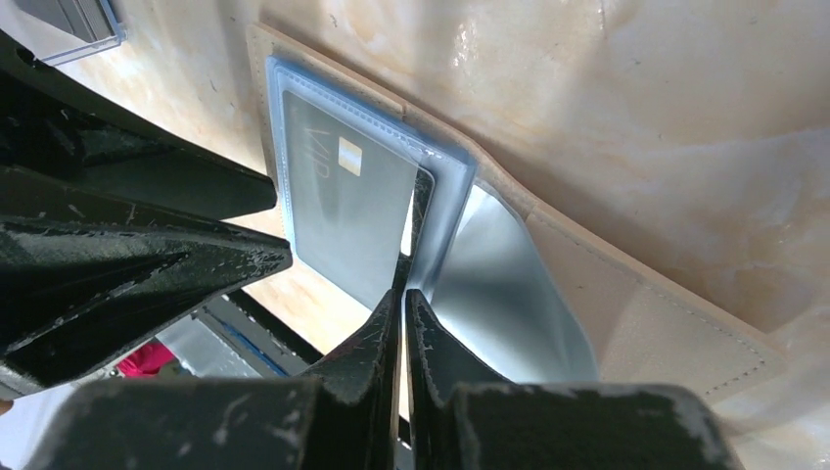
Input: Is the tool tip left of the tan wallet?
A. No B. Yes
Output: B
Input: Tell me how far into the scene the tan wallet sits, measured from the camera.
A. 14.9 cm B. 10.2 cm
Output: B
